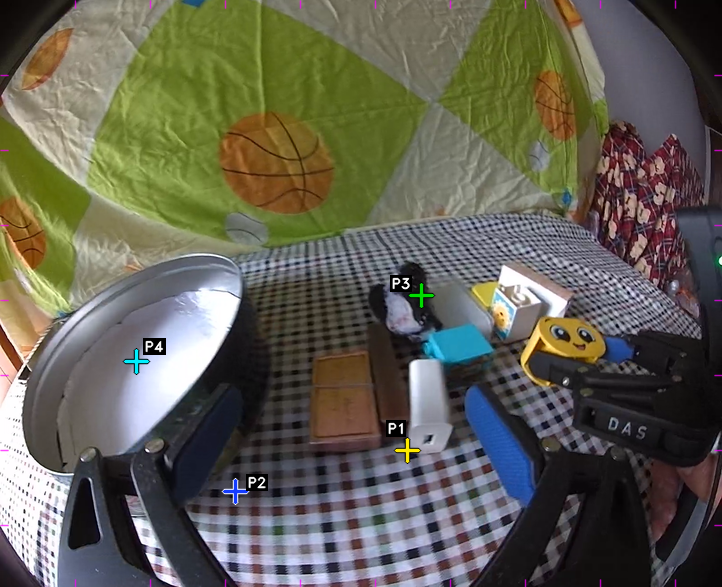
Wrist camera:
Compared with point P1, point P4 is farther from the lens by 2.7 inches.
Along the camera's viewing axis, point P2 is 5.2 inches out.
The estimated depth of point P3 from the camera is 8.2 inches.
